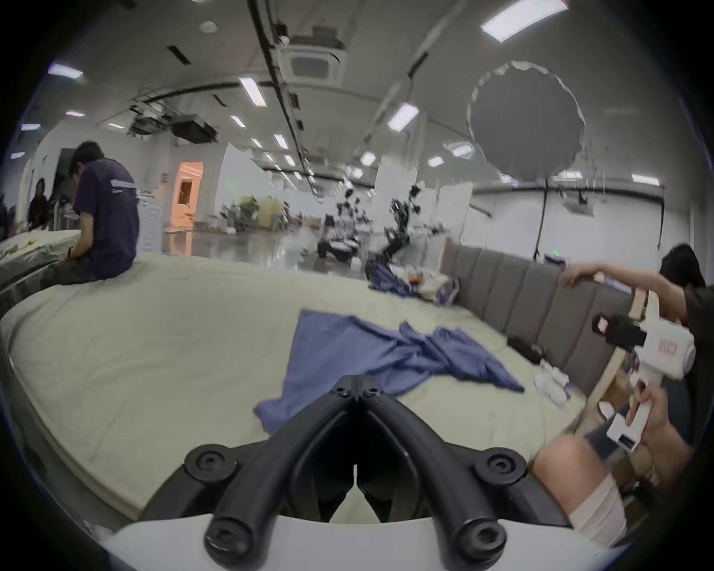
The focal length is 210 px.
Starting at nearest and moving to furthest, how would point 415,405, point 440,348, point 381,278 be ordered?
point 415,405 < point 440,348 < point 381,278

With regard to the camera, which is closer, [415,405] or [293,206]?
[415,405]

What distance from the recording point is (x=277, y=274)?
39.27 inches

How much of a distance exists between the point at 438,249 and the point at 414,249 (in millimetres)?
871

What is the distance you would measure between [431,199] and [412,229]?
1.46m

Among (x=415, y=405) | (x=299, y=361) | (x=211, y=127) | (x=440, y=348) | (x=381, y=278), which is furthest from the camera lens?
(x=211, y=127)

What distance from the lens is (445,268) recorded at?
124.8 cm

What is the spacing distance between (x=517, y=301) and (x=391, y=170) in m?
6.22

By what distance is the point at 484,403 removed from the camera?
36.5 cm

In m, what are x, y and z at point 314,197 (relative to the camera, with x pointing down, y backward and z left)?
(-3.180, -7.066, 1.529)

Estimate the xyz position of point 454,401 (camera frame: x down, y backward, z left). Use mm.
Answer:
(242, -371, -205)

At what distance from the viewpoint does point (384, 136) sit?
19.660 feet

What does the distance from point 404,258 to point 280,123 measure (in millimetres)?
6085

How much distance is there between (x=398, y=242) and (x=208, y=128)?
715.8cm

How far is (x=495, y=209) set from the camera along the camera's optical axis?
23.800 ft

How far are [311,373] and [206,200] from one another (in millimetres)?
7615

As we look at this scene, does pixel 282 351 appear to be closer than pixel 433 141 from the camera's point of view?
Yes

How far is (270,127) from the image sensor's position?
5.55m

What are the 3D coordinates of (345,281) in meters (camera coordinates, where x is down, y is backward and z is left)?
(-0.029, -1.151, 0.062)

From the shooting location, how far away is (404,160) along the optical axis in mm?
5683

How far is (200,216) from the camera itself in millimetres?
5539

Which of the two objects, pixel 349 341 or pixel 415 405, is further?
pixel 349 341

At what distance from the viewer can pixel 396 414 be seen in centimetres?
7.3
